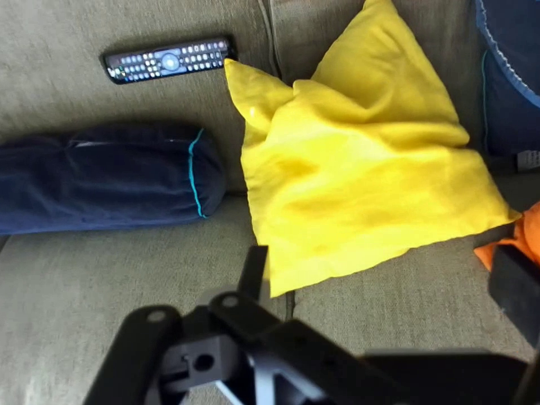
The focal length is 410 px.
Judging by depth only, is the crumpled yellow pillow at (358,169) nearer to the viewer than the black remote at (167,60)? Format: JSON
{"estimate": true}

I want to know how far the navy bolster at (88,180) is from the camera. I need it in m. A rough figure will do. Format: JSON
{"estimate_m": 0.71}

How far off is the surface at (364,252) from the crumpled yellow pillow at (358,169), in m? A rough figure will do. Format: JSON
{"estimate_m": 0.13}

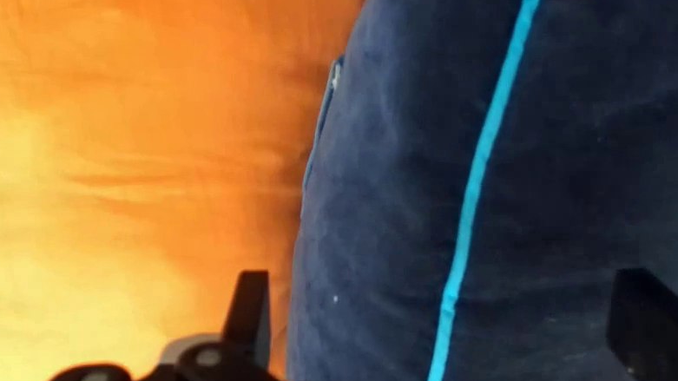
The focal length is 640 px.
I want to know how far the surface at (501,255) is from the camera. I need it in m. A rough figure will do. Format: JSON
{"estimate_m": 0.19}

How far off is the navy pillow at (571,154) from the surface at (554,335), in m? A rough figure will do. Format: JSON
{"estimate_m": 0.05}

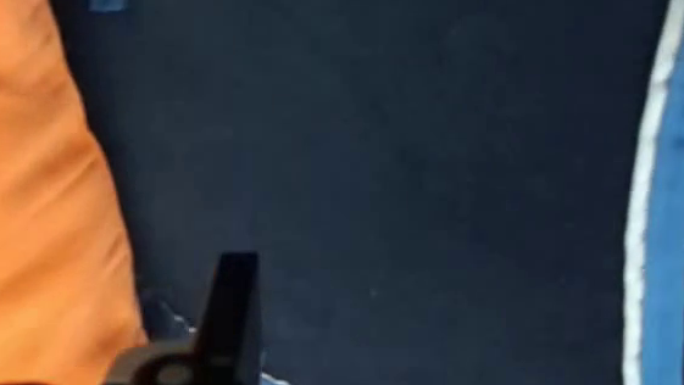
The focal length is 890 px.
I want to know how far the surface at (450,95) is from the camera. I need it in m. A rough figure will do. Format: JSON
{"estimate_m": 0.29}

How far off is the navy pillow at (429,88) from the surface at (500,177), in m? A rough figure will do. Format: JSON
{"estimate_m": 0.04}

